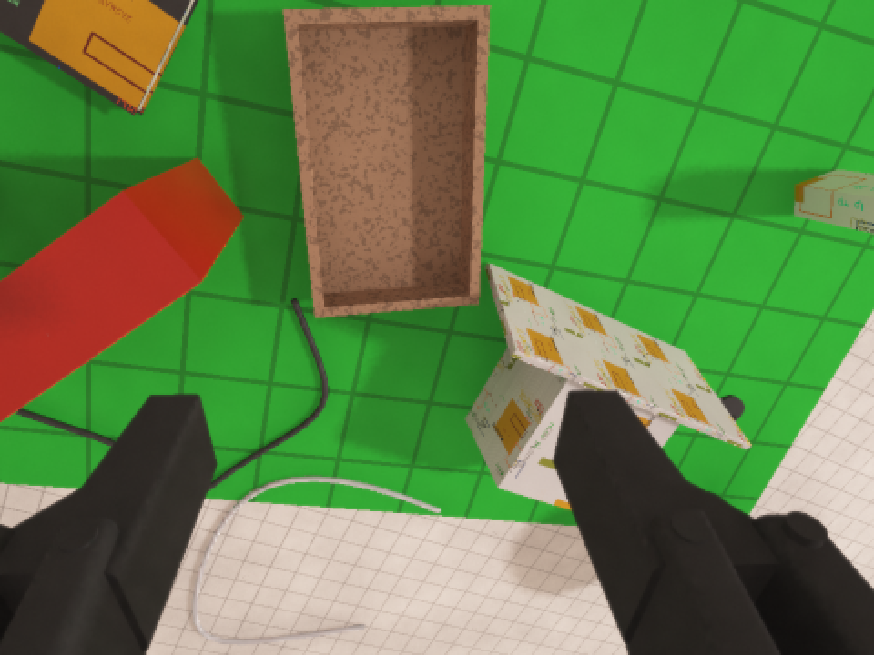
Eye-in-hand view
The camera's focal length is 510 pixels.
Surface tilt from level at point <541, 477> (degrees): 0 deg
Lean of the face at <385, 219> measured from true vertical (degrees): 90 deg
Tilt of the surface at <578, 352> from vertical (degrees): 16 deg
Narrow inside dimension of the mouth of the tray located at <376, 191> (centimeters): 8.2 cm
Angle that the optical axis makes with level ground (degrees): 63 deg
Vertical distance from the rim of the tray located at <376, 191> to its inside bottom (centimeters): 2.3 cm
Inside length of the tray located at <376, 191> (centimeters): 13.4 cm
